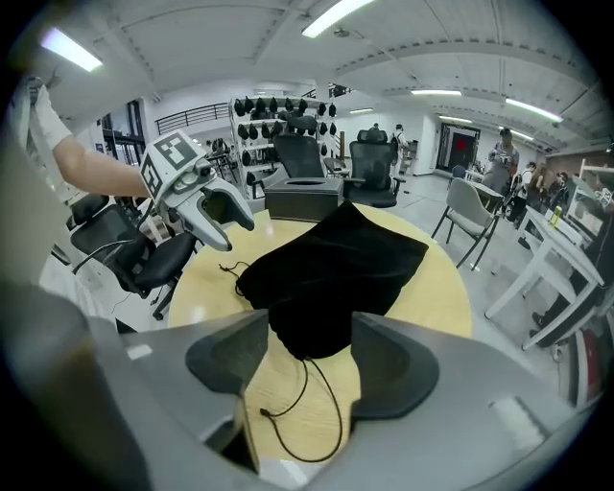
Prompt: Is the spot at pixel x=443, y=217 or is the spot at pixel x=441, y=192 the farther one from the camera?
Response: spot at pixel x=441, y=192

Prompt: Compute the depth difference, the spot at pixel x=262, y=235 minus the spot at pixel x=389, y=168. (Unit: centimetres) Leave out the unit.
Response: -107.8

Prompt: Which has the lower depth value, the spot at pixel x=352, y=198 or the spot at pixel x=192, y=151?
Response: spot at pixel x=192, y=151

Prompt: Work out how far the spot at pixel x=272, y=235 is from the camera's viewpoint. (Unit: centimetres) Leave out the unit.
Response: 36.1

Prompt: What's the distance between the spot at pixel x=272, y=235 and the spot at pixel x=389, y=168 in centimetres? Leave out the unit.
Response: 168.4

